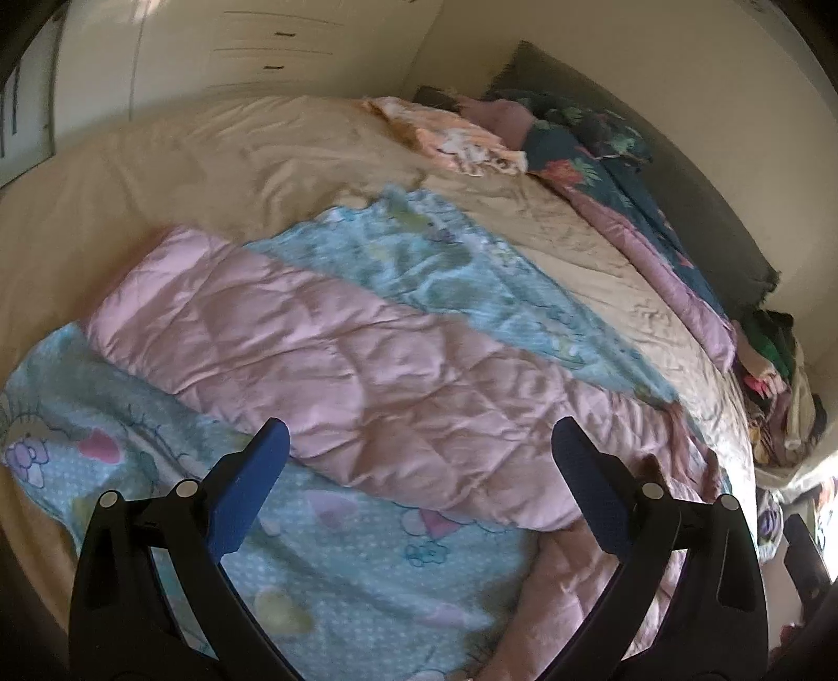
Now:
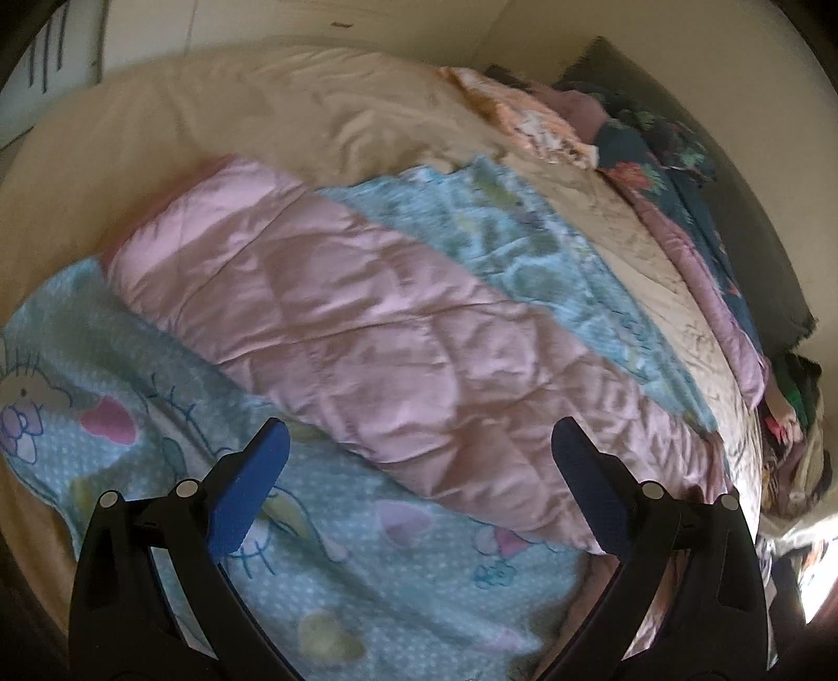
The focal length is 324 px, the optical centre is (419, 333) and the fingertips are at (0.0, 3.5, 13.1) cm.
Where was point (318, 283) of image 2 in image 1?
[243, 323]
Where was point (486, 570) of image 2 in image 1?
[416, 548]
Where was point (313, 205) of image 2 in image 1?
[238, 260]
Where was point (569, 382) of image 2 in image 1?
[479, 376]
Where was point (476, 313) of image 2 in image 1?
[379, 329]
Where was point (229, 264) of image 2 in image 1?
[176, 318]
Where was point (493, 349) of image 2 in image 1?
[396, 357]
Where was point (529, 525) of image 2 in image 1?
[444, 504]
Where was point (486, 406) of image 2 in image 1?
[390, 405]
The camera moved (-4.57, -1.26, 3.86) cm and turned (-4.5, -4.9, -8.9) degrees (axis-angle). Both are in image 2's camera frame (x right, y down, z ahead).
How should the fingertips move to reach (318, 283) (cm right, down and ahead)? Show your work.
Same point in image 1: (243, 323)
Lens distortion: too large to triangulate
Estimated depth ≈ 17.3 cm
Right of the camera ≈ -5.6 cm
Down from the camera ≈ -2.8 cm
From the fingertips = (right, down, depth) − fingertips = (-5.6, -2.8, 17.3) − (0.0, 3.5, 13.1) = (-5.6, -6.3, 4.2) cm
Would the fingertips close on that exact spot? no
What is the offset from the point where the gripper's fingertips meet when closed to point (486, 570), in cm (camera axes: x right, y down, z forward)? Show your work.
Same point in image 1: (416, 548)
Lens distortion: too large to triangulate
Estimated depth ≈ 14.8 cm
Right of the camera ≈ 3.9 cm
Down from the camera ≈ 13.7 cm
From the fingertips = (right, down, depth) − fingertips = (3.9, 13.7, 14.8) − (0.0, 3.5, 13.1) = (3.9, 10.2, 1.7) cm
Would the fingertips close on that exact spot? no
